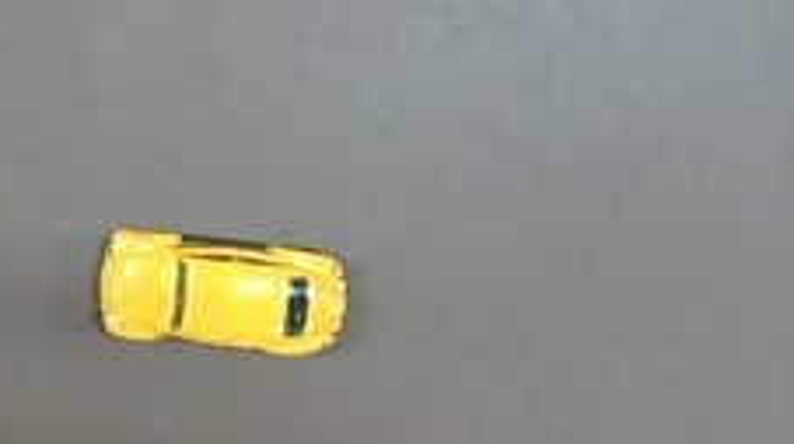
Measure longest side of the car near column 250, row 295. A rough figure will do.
10 cm

